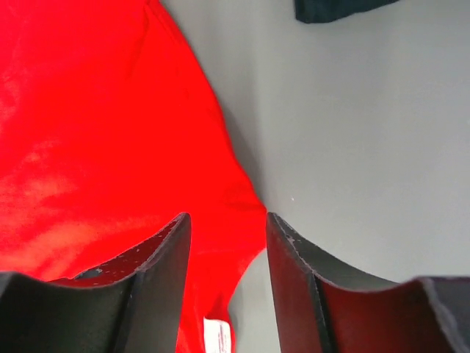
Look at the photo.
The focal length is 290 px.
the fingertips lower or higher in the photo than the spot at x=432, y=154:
lower
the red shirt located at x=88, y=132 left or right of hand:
left
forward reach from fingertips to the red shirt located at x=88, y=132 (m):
0.06
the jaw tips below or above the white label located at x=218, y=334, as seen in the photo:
above
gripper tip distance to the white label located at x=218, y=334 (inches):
4
